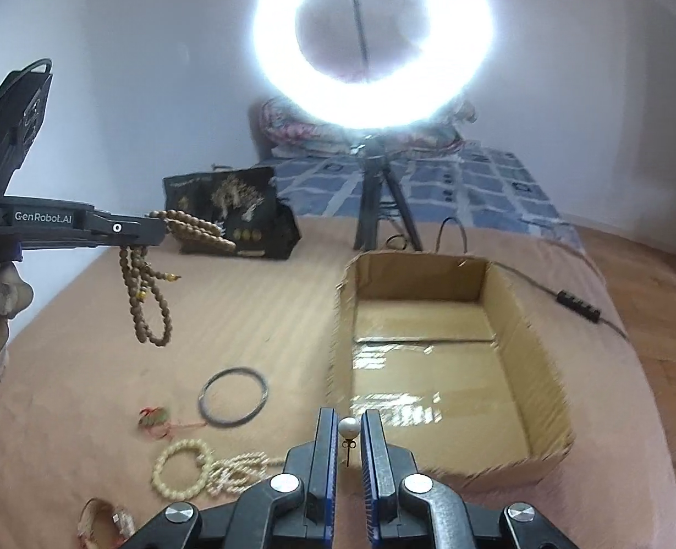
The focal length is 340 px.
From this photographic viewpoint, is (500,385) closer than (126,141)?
Yes

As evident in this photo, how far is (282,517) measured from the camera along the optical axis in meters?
0.060

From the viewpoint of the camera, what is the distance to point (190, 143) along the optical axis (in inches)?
34.49

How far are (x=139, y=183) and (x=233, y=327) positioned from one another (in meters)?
0.581

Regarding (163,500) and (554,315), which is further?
(554,315)

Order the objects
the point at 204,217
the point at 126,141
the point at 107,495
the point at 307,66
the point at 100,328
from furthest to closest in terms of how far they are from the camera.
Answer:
1. the point at 126,141
2. the point at 204,217
3. the point at 100,328
4. the point at 307,66
5. the point at 107,495

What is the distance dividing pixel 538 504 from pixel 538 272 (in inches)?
14.23

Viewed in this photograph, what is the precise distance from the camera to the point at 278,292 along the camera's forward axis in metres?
0.447

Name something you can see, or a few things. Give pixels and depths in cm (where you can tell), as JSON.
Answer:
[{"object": "red-and-green charm", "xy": [155, 420], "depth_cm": 27.4}, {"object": "open cardboard box", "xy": [537, 369], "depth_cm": 24.2}, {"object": "dark bangle", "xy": [232, 396]}, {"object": "small pearl earring", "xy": [349, 431], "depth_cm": 11.8}, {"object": "black bag", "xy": [229, 209], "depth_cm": 51.4}, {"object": "watch", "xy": [104, 518], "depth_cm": 18.1}]

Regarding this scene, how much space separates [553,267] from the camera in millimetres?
466

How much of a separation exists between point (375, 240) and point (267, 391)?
0.743 feet

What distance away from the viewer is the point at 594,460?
201 millimetres

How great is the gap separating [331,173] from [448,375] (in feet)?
2.595

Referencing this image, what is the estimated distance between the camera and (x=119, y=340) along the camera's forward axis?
383mm

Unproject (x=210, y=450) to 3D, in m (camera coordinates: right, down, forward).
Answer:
(-0.111, 0.146, 0.246)

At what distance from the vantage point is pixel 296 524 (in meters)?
0.059

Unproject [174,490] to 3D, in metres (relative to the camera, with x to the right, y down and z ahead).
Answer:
(-0.137, 0.171, 0.211)

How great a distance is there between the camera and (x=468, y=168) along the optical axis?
104.3 cm
